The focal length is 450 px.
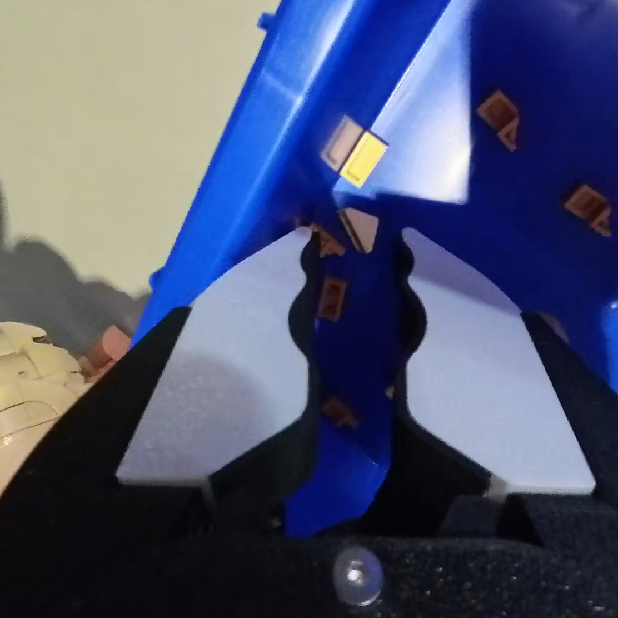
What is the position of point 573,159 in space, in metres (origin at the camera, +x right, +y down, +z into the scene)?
(0.073, -0.041, 0.111)

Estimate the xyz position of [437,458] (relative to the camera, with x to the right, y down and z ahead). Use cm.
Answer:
(2.0, 2.2, 7.0)

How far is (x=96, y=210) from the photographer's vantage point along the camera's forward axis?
0.641 feet

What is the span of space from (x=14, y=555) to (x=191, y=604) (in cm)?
2.5

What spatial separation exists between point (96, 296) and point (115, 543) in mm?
178

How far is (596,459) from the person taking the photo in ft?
0.215

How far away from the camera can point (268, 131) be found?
0.302 feet

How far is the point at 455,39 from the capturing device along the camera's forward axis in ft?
0.360

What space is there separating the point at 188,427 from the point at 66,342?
201mm

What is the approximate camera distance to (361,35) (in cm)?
8.1

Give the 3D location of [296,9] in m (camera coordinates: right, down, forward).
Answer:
(-0.002, -0.056, 0.078)

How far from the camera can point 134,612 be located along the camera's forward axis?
0.173ft

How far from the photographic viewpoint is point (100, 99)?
168 millimetres

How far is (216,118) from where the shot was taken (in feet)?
0.500

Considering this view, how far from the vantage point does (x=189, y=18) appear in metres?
0.139

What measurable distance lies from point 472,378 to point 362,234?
0.073m
